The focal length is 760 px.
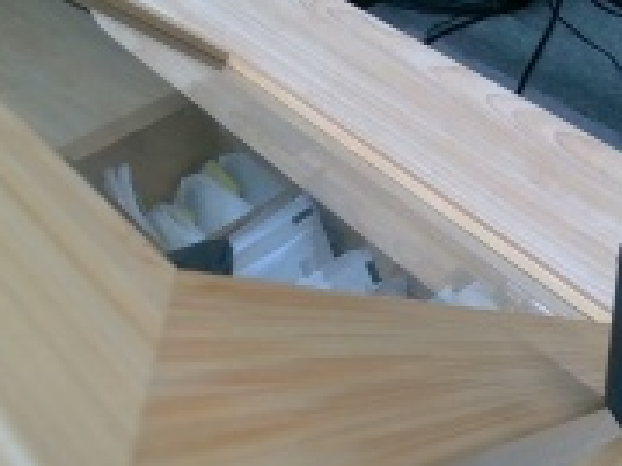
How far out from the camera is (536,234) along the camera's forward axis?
0.371 meters

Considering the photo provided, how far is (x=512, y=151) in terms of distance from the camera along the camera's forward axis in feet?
1.355

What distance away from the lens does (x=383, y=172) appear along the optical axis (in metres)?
0.286

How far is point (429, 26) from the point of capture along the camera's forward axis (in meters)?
1.689

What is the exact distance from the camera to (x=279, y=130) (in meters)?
0.309

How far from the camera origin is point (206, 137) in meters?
0.336

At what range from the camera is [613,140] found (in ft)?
4.649

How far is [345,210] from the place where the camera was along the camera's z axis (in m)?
0.290

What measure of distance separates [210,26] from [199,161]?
7.65 inches

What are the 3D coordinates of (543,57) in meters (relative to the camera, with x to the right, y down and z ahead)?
(0.503, -0.378, 1.606)

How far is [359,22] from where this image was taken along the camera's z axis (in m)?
0.503

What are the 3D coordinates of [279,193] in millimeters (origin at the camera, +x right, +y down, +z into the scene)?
(-11, -15, 289)

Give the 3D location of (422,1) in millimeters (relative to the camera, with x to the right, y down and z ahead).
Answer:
(249, -512, 1671)

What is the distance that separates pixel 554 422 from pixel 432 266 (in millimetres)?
169

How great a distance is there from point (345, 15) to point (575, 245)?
235 mm
